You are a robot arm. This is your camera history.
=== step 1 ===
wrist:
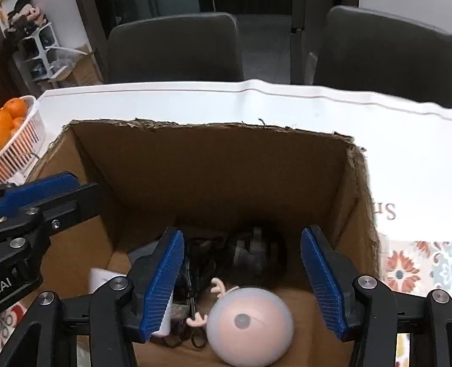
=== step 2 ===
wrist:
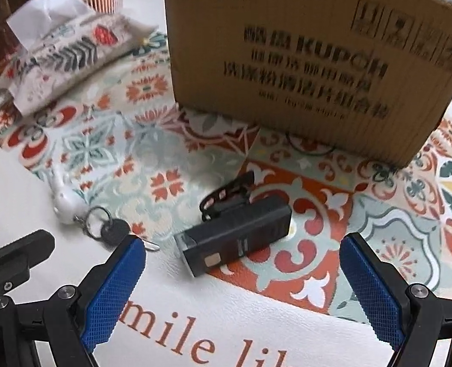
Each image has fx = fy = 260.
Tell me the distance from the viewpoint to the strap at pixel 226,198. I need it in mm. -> 172
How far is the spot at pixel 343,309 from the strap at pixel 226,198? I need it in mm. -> 106
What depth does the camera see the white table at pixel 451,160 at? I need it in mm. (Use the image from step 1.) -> 293
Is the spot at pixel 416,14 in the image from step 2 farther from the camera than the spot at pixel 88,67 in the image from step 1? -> No
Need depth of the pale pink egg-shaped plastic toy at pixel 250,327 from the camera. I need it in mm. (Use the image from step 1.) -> 170
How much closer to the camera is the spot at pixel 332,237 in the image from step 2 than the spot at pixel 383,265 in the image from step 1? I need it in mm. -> 61
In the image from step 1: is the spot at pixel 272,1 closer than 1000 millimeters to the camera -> No
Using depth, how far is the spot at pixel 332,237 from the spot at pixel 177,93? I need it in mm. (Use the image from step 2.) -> 182
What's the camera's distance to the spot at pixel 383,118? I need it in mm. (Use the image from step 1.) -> 367
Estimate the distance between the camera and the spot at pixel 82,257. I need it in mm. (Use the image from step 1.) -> 224
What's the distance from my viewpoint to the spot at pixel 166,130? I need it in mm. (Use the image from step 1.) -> 178
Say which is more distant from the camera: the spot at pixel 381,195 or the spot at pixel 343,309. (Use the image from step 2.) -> spot at pixel 381,195
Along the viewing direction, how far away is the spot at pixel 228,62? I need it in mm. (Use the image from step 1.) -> 507
